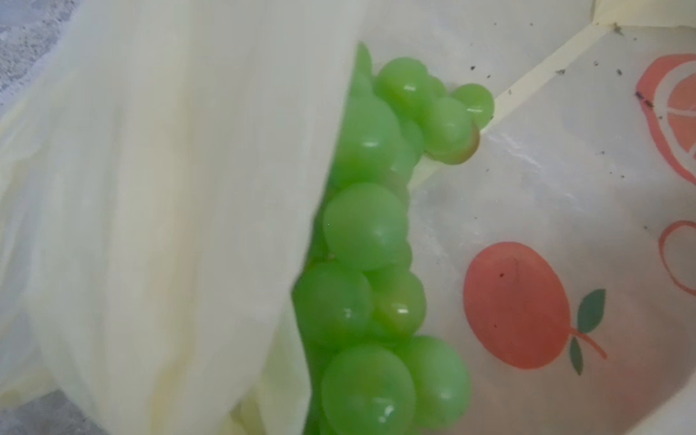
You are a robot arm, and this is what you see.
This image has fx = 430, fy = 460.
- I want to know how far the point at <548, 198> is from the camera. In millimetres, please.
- Relative to the camera, the point at <548, 198> sits at a depth of 199 mm.
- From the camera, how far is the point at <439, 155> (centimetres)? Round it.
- Looking through the camera, the point at <439, 155> is about 17 cm away.
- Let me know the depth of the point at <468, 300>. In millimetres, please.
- The point at <468, 300> has a depth from the camera of 174 mm.
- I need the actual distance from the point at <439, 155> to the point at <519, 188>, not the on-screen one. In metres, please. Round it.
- The vector from the point at <439, 155> to the point at <519, 188> has a length of 0.04 m.
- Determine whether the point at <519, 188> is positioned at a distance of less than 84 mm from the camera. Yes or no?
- No.
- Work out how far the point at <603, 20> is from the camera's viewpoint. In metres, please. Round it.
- From where the picture was taken, the point at <603, 20> is about 0.24 m away.
